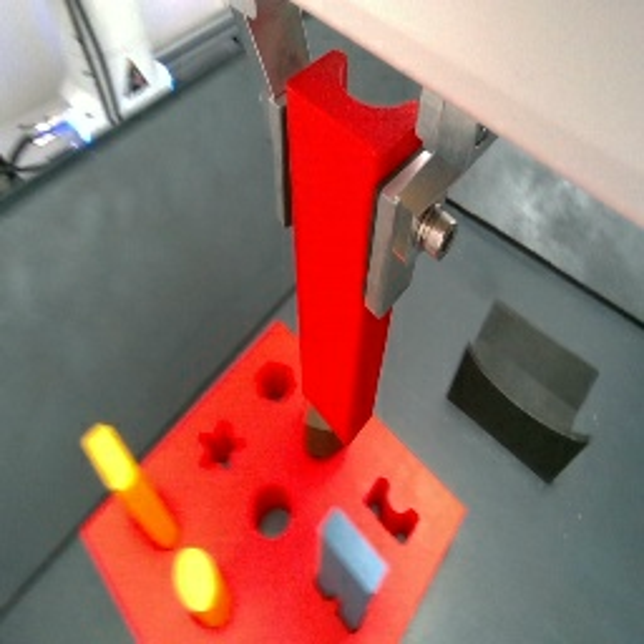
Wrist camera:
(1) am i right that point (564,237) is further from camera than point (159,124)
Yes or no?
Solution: Yes.
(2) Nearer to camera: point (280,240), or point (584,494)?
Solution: Point (584,494).
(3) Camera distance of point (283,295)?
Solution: ~49.8cm.
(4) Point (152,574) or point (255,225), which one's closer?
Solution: Point (152,574).
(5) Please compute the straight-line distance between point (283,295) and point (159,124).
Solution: ~19.9cm.
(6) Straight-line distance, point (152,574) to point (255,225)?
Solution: ~29.7cm.
